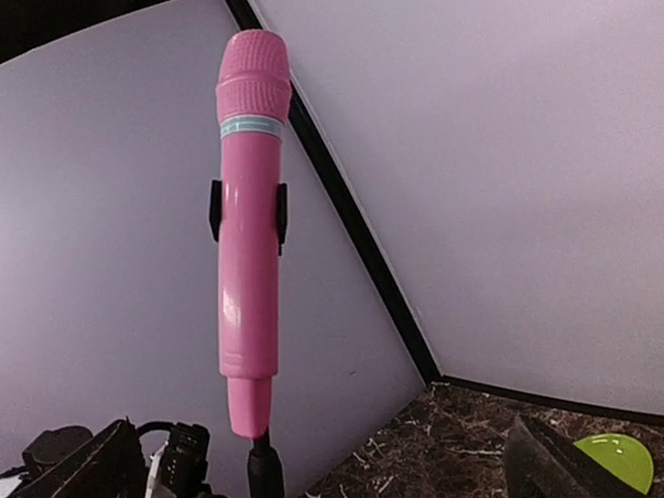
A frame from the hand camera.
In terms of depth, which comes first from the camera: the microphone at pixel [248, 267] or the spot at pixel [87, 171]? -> the microphone at pixel [248, 267]
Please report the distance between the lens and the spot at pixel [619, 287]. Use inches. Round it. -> 18 in
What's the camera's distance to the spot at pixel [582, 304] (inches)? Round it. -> 21 in
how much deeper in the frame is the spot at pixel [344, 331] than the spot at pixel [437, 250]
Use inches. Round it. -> 5 in
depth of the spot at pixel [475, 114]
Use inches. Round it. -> 21 in
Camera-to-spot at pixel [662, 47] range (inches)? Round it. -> 12 in
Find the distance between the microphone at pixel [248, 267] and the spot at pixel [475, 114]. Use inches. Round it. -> 16 in
